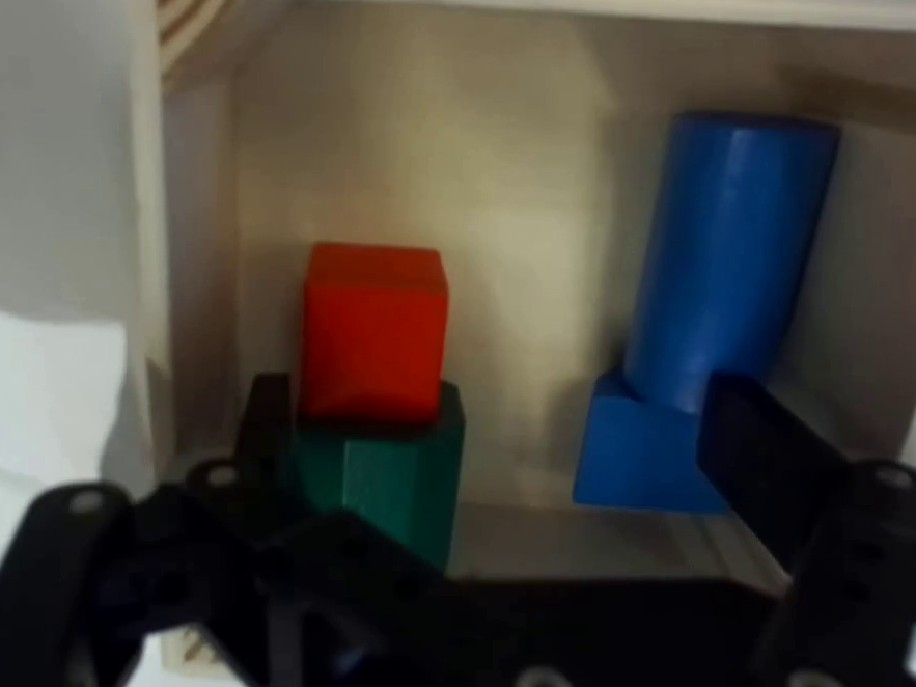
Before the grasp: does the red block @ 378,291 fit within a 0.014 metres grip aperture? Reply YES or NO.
NO.

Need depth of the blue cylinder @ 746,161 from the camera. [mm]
147 millimetres.

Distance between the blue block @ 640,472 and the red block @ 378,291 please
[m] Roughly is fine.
0.08 metres.

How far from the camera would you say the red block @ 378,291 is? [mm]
157 millimetres.

